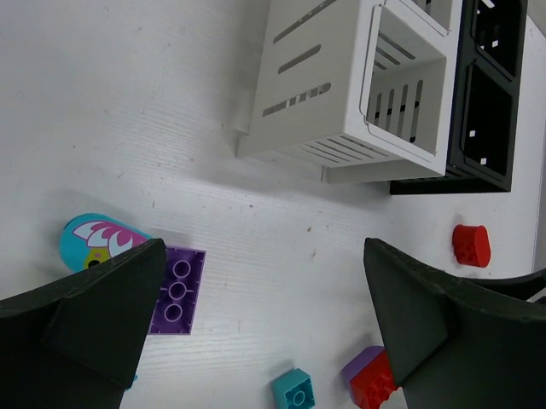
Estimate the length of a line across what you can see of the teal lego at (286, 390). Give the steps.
Physical size ≈ 3.8 cm
Edges: (273, 393), (312, 387)
Apparent size = √((312 - 273)² + (393 - 387)²) = 39 px
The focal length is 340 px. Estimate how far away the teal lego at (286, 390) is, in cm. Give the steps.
Depth = focal length × physical size / apparent size = 340 × 3.8 / 39 = 33.1 cm
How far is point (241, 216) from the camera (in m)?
0.296
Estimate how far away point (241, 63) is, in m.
0.294
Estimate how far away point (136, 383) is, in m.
0.248
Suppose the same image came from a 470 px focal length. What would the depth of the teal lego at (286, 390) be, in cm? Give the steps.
Depth = focal length × physical size / apparent size = 470 × 3.8 / 39 = 45.8 cm
